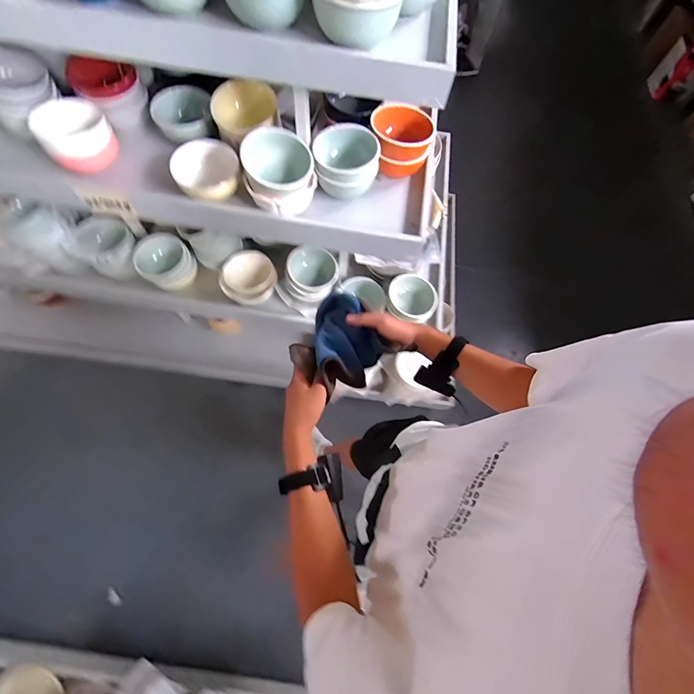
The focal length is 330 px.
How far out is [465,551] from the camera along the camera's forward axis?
242 mm

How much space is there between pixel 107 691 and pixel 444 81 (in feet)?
5.880

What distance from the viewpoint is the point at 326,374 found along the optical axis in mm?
529

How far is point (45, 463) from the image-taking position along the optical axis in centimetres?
159.3

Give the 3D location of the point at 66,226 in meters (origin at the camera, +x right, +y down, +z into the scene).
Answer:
(-0.871, -0.373, 1.038)

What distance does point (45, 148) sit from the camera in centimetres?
77.7

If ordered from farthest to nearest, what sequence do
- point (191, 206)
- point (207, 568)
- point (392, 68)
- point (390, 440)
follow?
point (207, 568) > point (191, 206) > point (390, 440) > point (392, 68)

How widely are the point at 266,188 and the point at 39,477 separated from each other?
1.799 m

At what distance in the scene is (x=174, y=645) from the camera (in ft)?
3.955

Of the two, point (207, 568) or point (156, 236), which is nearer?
point (156, 236)

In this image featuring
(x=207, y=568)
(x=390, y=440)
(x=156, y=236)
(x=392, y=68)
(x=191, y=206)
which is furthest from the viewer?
(x=207, y=568)

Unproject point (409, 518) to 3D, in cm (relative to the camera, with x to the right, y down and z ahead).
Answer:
(6.8, 18.7, 36.5)

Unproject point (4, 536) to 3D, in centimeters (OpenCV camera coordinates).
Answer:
(-148.1, 82.0, 144.7)

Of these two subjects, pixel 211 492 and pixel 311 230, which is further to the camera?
pixel 211 492

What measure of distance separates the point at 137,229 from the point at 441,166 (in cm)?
118.6

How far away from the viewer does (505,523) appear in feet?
0.758

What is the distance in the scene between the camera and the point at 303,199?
774mm

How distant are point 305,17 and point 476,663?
863mm

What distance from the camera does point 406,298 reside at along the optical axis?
112.2cm

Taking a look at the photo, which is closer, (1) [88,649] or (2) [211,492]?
(1) [88,649]

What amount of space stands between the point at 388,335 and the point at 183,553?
148.6 centimetres

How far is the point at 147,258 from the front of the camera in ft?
3.422

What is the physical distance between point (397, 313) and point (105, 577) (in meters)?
1.561
